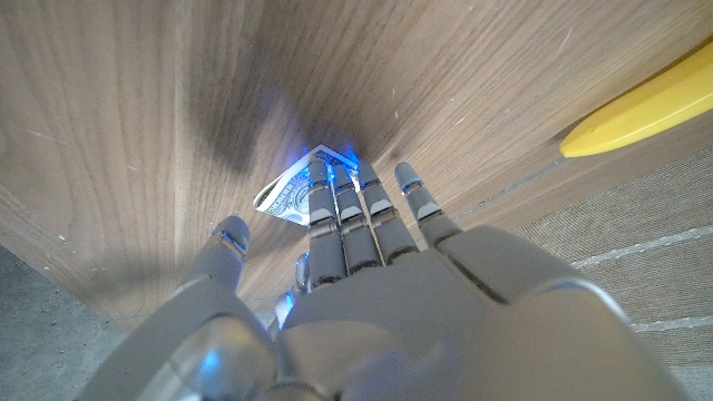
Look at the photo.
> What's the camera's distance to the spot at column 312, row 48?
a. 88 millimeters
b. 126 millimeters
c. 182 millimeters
a. 88 millimeters
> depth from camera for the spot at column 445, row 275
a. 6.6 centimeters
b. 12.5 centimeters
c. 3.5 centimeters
a. 6.6 centimeters
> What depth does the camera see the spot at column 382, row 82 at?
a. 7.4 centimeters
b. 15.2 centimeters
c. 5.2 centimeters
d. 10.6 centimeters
d. 10.6 centimeters
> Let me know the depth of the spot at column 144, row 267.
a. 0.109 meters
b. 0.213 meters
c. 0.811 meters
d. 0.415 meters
b. 0.213 meters
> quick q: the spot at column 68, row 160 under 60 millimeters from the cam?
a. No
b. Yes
a. No
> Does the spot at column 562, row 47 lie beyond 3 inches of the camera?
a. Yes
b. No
a. Yes
